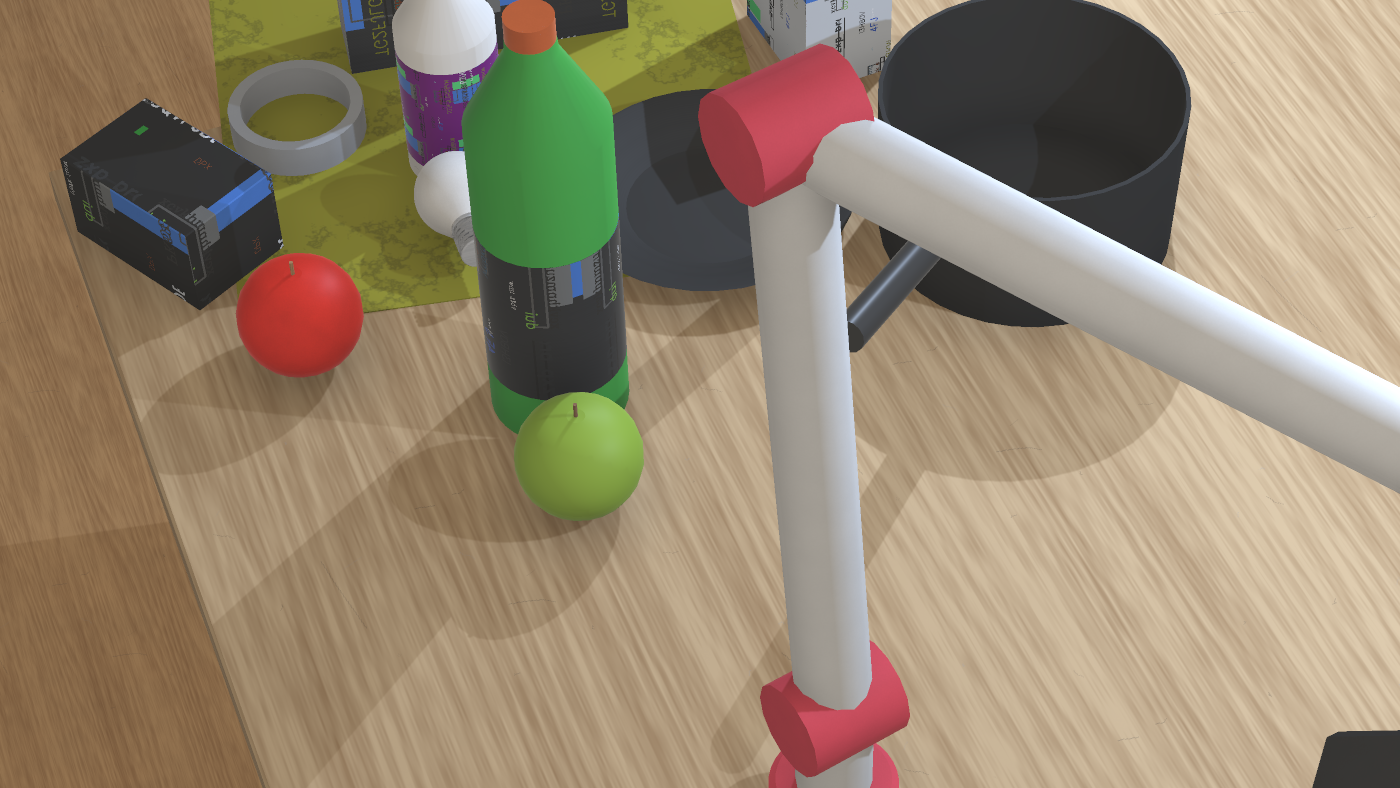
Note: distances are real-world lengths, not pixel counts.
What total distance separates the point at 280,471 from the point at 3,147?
140.6 centimetres

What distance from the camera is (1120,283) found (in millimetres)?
1347

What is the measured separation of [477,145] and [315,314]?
0.692ft

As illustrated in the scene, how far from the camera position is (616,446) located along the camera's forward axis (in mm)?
1808

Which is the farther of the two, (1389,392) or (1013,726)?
(1013,726)

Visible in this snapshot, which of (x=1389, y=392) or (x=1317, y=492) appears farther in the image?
(x=1317, y=492)

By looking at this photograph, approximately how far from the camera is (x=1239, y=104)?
2095mm

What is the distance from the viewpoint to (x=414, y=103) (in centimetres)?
200.8

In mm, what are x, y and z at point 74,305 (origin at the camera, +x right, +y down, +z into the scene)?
(-623, -88, 3013)

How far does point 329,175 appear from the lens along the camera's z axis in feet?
6.78

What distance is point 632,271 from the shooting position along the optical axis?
196.8cm

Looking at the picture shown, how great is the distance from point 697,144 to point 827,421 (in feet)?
2.10

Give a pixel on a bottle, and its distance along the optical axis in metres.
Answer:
[545,222], 1.754 metres

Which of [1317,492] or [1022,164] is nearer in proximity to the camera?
[1317,492]

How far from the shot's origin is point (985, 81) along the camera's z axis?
2.05 metres

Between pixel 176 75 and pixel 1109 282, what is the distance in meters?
2.06

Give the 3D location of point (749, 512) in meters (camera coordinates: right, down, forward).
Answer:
(0.030, 0.073, 1.853)

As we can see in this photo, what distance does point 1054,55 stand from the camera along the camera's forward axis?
2034 millimetres
